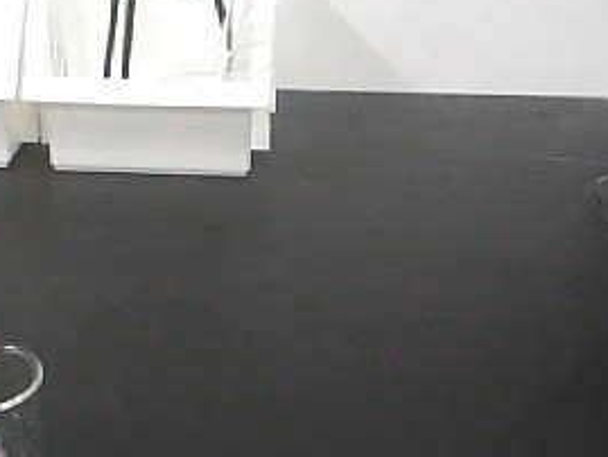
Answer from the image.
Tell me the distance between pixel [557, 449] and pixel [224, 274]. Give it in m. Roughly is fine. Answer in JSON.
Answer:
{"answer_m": 0.21}
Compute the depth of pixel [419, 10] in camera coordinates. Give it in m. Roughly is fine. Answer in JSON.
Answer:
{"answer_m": 0.90}
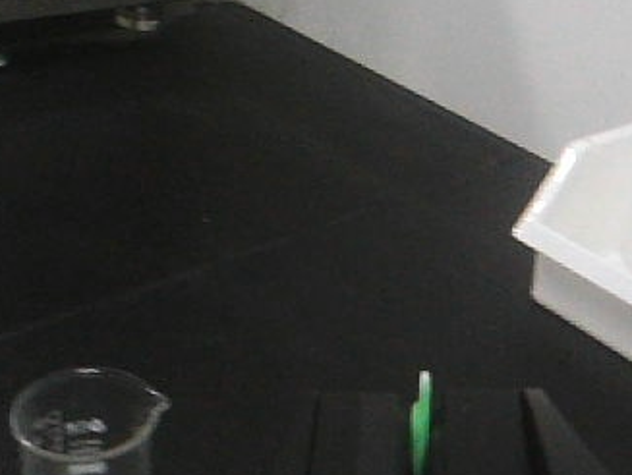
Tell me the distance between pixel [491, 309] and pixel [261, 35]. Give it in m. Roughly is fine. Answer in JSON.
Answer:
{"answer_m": 0.54}
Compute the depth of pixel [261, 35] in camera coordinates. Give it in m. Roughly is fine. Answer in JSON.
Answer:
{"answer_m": 1.08}
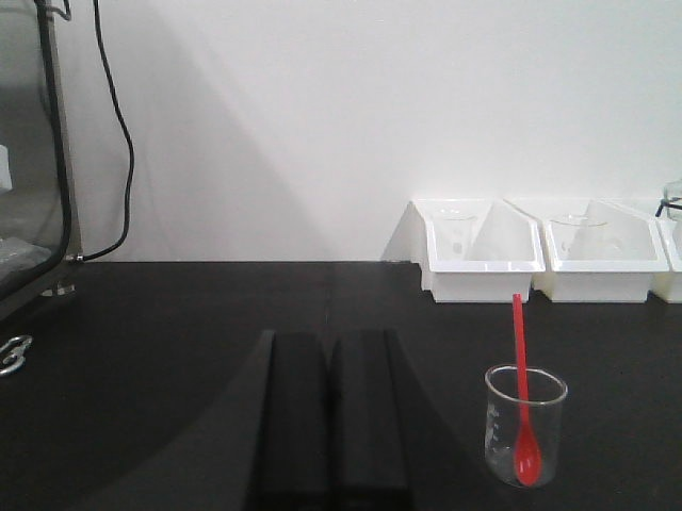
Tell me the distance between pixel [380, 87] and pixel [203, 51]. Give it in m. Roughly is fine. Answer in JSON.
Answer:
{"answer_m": 0.30}
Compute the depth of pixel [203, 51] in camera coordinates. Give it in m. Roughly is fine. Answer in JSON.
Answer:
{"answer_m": 0.87}
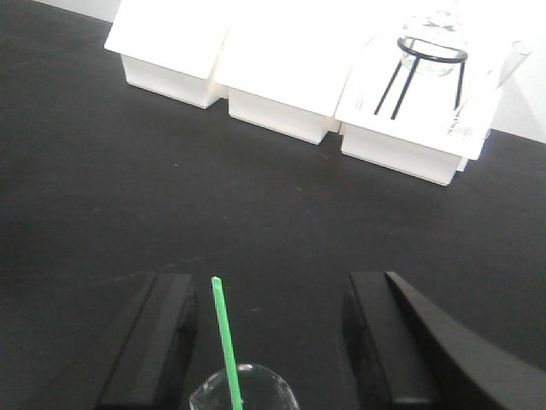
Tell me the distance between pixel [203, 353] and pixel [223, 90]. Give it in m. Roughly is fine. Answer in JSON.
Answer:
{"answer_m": 0.40}
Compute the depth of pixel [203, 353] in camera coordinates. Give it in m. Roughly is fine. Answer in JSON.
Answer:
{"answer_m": 0.29}
